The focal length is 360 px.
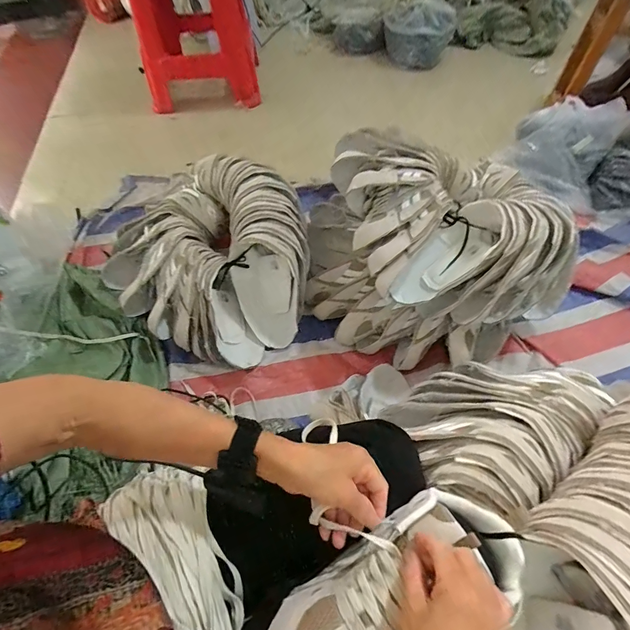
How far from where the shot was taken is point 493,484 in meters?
0.42

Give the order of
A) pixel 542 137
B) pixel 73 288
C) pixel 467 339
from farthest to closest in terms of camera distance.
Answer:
pixel 542 137 > pixel 73 288 > pixel 467 339

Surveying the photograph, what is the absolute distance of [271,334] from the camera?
817 millimetres

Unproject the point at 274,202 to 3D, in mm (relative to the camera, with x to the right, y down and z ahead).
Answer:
(-92, -254, 813)

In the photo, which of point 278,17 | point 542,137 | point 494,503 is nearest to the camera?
point 494,503

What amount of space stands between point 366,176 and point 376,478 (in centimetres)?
50.7

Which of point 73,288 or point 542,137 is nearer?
point 73,288

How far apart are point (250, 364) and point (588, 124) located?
1095 millimetres

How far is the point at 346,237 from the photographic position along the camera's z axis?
90.0 centimetres

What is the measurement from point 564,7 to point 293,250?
1697mm

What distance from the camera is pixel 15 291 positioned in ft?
2.67

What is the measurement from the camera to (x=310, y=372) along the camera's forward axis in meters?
0.79

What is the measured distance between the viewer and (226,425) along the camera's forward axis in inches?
12.43

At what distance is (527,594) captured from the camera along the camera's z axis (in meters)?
0.39

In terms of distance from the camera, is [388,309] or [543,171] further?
[543,171]

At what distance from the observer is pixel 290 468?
1.046 ft

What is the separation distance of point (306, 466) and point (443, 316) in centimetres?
49.9

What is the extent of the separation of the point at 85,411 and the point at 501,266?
25.02 inches

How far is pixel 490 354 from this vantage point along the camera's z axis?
74.7cm

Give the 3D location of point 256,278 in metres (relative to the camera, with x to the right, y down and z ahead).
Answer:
(-0.130, -0.082, 0.805)

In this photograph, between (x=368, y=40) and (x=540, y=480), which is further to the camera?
(x=368, y=40)

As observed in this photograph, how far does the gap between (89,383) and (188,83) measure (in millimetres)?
1340

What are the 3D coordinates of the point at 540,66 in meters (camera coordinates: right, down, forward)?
(0.892, -0.982, 1.426)
